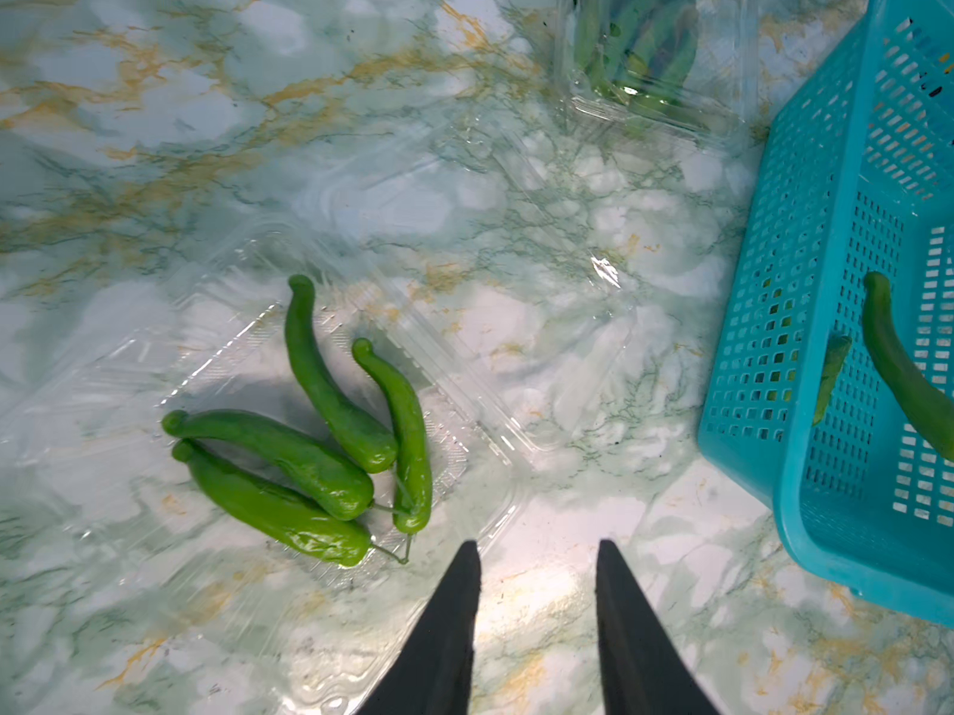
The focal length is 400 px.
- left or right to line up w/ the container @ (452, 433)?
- The answer is left.
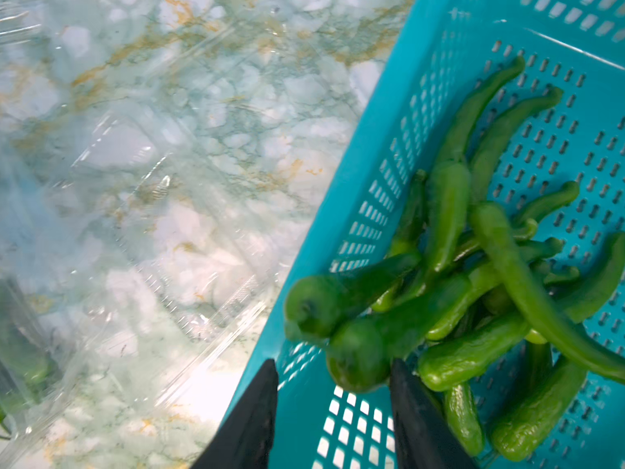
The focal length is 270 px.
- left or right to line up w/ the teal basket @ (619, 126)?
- The answer is right.
